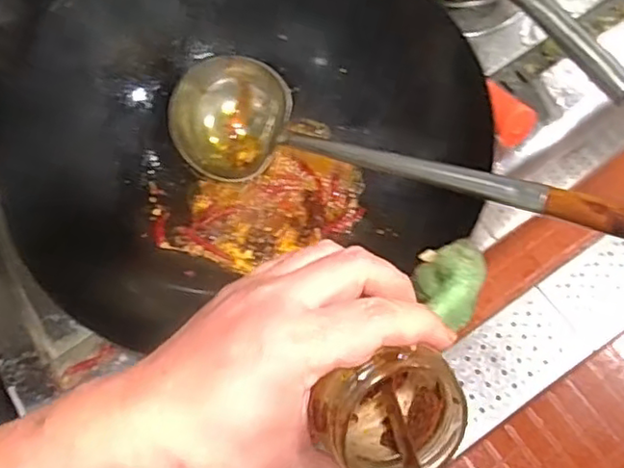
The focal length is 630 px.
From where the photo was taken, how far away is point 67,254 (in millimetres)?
593

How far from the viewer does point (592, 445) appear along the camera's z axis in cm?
138.1

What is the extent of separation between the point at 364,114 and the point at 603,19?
41.2 centimetres

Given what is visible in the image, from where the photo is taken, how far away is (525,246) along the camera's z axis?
5.191 ft

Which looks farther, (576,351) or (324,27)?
(576,351)

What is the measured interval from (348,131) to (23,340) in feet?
1.435

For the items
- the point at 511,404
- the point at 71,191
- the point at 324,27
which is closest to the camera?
the point at 71,191

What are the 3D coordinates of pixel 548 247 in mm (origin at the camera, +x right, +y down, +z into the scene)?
(602, 35, 1567)

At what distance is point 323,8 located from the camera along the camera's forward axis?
27.17 inches

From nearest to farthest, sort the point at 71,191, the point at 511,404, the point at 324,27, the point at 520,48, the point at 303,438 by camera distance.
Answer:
the point at 303,438 < the point at 71,191 < the point at 324,27 < the point at 520,48 < the point at 511,404

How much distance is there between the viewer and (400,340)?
10.17 inches

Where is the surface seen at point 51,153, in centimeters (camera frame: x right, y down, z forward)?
(-24.1, -7.4, 59.3)

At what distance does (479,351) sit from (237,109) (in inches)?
38.78

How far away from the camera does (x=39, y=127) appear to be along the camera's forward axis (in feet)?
1.975

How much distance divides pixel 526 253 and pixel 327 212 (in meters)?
1.050

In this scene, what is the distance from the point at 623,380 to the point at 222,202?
3.845ft

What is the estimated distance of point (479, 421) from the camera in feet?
4.583

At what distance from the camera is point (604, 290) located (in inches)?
59.84

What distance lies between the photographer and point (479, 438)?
4.545ft

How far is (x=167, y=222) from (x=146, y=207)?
2.7 cm

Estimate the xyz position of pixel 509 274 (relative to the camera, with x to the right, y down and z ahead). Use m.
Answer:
(0.497, 0.103, 1.552)

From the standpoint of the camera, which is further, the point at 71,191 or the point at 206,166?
the point at 206,166

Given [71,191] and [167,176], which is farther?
[167,176]
